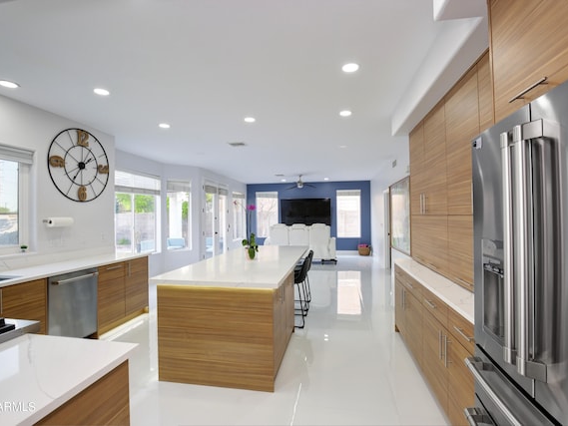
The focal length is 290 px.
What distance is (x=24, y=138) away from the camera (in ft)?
10.4

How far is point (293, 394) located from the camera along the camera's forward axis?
229 cm

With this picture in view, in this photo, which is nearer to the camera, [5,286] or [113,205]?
[5,286]

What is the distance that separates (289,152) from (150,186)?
10.1 feet

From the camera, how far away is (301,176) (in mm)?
9217

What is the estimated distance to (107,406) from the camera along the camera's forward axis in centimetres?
101

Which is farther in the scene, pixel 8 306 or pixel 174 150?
pixel 174 150

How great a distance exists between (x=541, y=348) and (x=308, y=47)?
7.11 ft

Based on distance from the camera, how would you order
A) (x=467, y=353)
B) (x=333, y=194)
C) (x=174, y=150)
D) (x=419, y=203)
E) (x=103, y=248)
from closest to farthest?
1. (x=467, y=353)
2. (x=419, y=203)
3. (x=103, y=248)
4. (x=174, y=150)
5. (x=333, y=194)

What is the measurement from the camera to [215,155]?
5920 millimetres

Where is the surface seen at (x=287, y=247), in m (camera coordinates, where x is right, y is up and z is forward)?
(0.06, -0.54, 4.54)

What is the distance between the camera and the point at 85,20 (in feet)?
6.06

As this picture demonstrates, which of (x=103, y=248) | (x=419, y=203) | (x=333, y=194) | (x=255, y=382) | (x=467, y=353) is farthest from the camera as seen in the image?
(x=333, y=194)

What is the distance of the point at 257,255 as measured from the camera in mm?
3661

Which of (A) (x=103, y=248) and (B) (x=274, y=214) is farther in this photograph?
(B) (x=274, y=214)

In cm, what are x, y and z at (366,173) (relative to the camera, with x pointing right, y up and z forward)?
(252, 121, 889)

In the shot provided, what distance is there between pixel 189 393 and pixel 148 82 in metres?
2.70

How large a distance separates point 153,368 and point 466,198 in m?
2.97

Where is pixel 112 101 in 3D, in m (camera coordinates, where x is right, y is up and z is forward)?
(-1.82, 1.19, 3.11)

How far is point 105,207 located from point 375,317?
4.13 meters

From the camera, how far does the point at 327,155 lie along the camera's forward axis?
615 cm

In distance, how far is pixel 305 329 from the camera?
3613mm

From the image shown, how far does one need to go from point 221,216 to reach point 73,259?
562 cm
